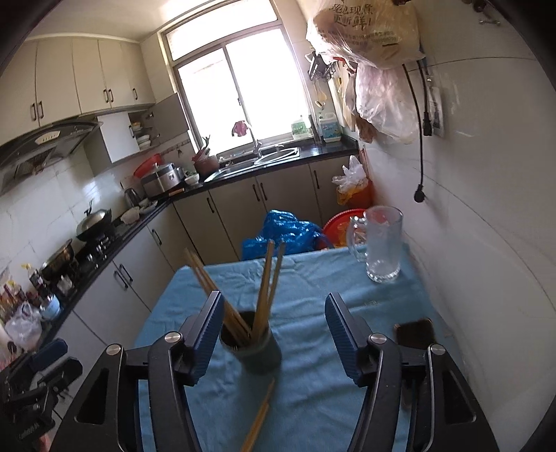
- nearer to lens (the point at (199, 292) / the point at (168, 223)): The point at (199, 292)
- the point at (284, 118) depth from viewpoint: 1.69 m
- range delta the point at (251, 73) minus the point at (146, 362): 1.43 m
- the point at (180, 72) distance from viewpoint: 1.48 m
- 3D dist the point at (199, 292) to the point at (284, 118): 1.71 m
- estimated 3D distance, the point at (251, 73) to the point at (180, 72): 0.74 m
